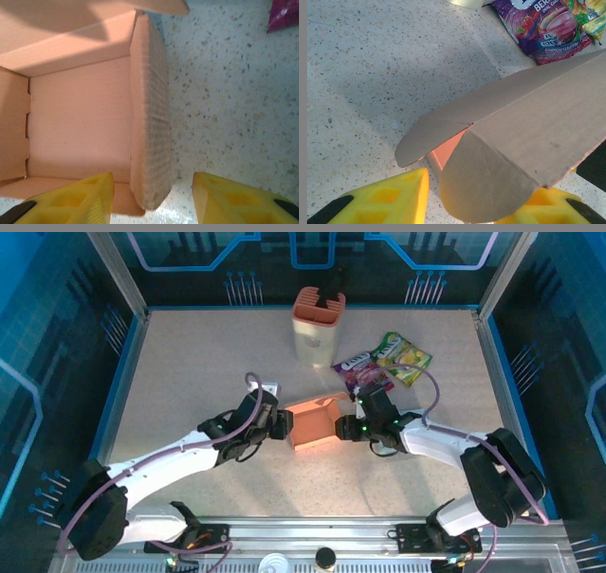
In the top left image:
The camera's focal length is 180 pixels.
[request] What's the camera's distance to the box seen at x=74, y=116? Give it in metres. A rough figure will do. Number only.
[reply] 0.16
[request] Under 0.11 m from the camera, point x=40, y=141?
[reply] No.
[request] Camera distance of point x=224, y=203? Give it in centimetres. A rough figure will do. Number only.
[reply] 6
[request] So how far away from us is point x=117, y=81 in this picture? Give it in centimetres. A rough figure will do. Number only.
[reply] 15
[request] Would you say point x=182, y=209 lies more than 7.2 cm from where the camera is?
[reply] Yes.
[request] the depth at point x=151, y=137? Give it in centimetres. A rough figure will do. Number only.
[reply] 9
